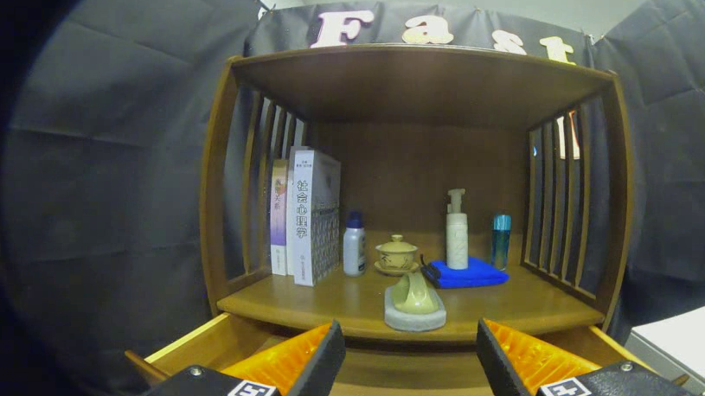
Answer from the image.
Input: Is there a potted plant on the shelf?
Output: No, there is no potted plant on the shelf.
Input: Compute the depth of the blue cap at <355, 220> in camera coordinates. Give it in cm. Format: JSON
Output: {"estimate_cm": 51.6}
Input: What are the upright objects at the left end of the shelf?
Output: Books
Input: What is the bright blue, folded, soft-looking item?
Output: A folded cloth
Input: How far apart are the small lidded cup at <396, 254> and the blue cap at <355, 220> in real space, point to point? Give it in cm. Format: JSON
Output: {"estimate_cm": 10.3}
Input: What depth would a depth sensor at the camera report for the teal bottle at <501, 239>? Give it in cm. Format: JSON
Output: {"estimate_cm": 49.2}
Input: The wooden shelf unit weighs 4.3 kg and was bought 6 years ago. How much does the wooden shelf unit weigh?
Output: The wooden shelf unit weighs 4.3 kg.
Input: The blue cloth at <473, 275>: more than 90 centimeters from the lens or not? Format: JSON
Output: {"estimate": false}
